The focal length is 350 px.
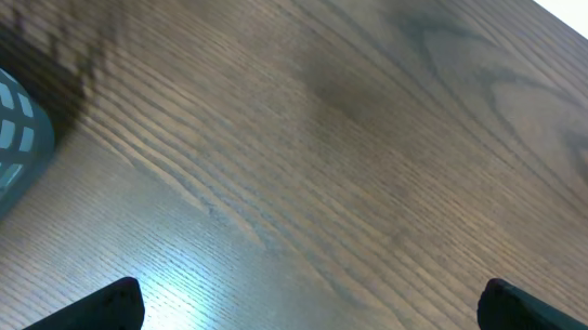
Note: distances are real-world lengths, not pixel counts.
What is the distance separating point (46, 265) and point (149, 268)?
0.084 m

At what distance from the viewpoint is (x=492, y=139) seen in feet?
1.086

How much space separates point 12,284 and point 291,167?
249 mm

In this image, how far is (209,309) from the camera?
0.301 meters

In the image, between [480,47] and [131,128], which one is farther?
[480,47]

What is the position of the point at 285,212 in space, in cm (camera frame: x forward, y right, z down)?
(31.2, -0.7, 4.2)

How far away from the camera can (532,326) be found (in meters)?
0.071

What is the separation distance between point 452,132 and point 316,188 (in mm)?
141

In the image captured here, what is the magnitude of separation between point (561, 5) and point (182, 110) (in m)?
0.385

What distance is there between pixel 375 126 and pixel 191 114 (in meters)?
0.166

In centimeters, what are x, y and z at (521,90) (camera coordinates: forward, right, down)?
(33.7, 22.5, -7.4)

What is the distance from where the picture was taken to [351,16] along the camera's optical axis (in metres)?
0.330

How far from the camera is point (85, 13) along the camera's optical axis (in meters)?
0.314

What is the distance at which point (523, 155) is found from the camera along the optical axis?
1.089ft

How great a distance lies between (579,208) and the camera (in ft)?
1.089

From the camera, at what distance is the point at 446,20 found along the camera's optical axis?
336 millimetres

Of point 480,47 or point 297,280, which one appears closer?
point 297,280

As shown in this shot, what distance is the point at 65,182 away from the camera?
302mm

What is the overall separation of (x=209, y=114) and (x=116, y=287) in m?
0.241

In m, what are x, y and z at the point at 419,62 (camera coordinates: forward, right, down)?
(0.331, 0.120, -0.098)
